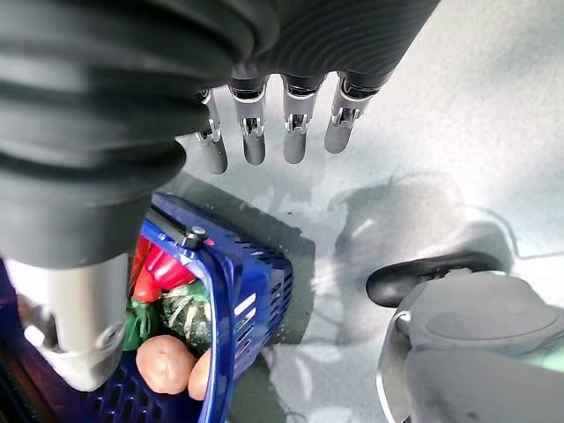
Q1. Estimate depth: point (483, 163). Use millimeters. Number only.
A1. 477

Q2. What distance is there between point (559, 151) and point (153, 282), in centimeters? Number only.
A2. 68.4

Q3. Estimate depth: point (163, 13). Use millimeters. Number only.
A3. 44

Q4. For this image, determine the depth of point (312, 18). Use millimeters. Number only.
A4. 66

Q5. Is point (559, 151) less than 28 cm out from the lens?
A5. no

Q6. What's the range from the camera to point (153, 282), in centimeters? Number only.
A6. 45.1

